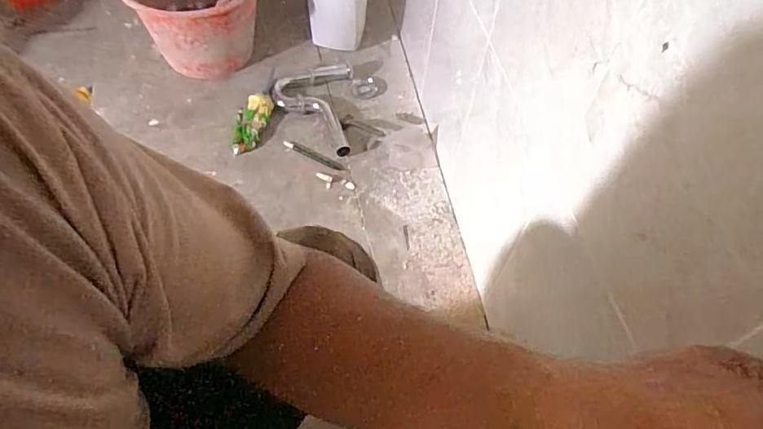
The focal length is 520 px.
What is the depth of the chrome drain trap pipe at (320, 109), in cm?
112.3
